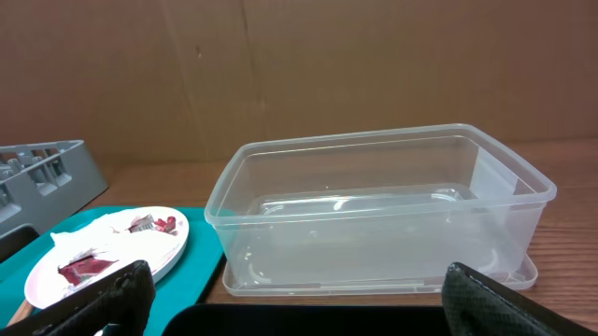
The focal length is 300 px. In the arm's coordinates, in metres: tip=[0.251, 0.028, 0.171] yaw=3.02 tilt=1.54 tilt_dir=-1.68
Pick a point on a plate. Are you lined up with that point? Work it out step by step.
Plate: at (44, 284)
Where the gripper would land if lowered vertically: below the image
Offset right in the image ~ -0.320 m
Offset up in the image ~ 0.181 m
Image right, in the arm's axes = (cos(yaw), sin(yaw)) = (cos(3.02), sin(3.02)) = (-0.993, 0.121)
Image up, in the arm's axes = (-sin(yaw), cos(yaw)) = (-0.121, -0.993)
Move = offset right * image right + offset up * image up = -0.320 * (-0.993, 0.121) + 0.181 * (-0.121, -0.993) = (0.296, -0.218) m
Target = tip + move = (0.251, 0.028) + (0.296, -0.218) = (0.547, -0.190) m
Length of the move = sqrt(0.296**2 + (-0.218)**2) = 0.368 m
Lined up (within 0.02 m)? 0.368 >= 0.02, so no
